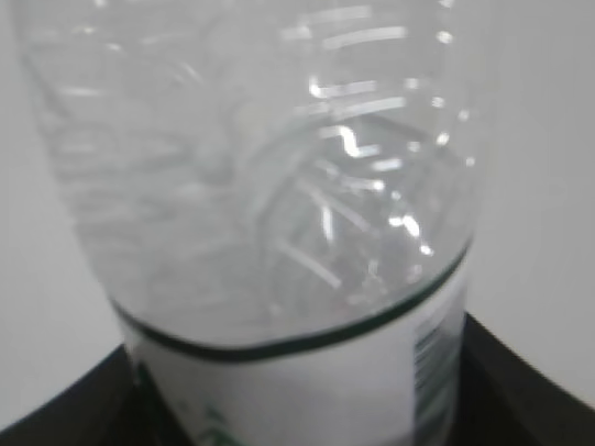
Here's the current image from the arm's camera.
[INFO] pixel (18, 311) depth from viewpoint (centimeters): 33.1
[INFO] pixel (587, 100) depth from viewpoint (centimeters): 29.9
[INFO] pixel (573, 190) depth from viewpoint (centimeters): 28.9
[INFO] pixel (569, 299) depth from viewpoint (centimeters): 28.6
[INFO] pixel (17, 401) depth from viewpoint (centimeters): 32.5
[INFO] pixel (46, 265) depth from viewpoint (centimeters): 33.8
